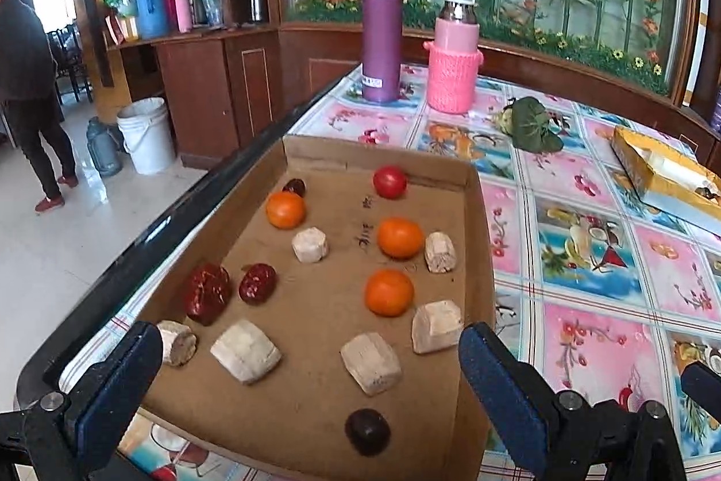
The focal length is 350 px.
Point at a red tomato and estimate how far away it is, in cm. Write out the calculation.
Position in the image: (390, 181)
Endpoints: (373, 182), (408, 182)
Size in pixels = 408 − 373 = 35 px
True size ≈ 3.3 cm
Depth = focal length × true size / size in pixels = 350 × 3.3 / 35 = 33.0 cm
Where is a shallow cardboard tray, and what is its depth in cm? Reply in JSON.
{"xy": [476, 235], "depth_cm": 26.3}
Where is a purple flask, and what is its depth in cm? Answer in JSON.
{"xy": [381, 35], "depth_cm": 47.3}
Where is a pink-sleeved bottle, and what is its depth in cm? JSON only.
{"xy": [454, 63], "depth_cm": 44.5}
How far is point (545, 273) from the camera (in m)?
0.25
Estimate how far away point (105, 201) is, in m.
1.68
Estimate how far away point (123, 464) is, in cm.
14.6
